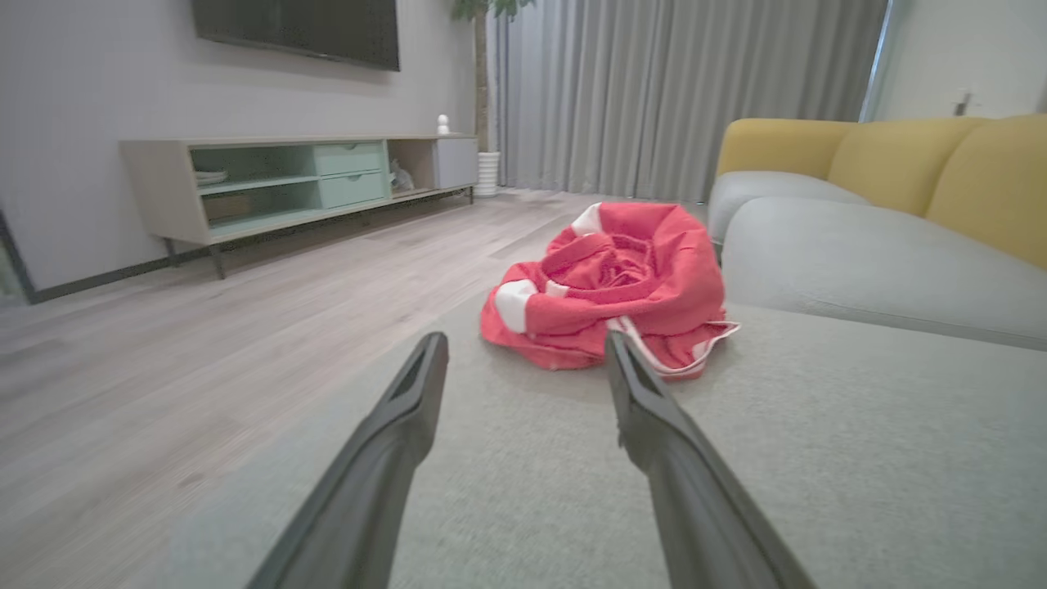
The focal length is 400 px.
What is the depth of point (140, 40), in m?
1.382
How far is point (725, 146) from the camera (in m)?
2.600
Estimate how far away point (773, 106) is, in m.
2.995
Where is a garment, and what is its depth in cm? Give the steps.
Pixel: (609, 282)
Edges: (503, 277), (724, 296)
Size in the image = √((724 - 503)² + (296 - 277)²) = 222 px
Actual size ≈ 19.0 cm
Depth = focal length × actual size / size in the image = 400 × 19.0 / 222 = 34.2 cm
